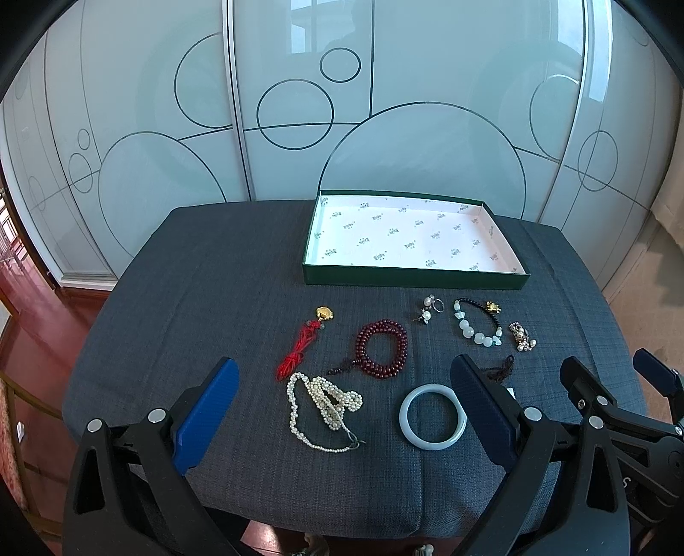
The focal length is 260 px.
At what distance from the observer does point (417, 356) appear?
0.274m

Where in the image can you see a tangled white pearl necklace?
(323, 409)

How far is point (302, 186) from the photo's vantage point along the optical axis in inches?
20.85

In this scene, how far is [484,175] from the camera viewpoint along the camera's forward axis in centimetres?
47.7

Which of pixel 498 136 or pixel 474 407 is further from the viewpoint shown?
pixel 498 136

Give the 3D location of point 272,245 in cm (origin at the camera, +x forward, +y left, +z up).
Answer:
(40.5, 11.5, 6.5)

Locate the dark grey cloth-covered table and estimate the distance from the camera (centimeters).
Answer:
(193, 300), 32.6 centimeters

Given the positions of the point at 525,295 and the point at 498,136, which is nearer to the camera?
the point at 525,295

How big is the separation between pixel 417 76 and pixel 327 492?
0.598 metres

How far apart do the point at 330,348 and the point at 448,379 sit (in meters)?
0.134

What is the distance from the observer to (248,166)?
49.1 cm

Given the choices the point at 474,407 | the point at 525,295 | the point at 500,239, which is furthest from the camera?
the point at 500,239

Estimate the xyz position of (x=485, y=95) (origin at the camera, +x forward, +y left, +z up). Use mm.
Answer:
(347, -269, 363)

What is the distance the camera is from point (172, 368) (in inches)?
9.97

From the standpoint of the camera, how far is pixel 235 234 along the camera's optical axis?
428mm

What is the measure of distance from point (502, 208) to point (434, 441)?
54.6 centimetres

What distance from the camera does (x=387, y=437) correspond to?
8.39 inches

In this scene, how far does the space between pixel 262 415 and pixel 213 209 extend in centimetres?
44.5

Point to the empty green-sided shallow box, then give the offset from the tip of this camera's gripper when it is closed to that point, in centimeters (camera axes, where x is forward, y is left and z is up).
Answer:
[415, 282], offset (20.6, -9.3, 3.9)

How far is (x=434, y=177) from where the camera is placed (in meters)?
0.494
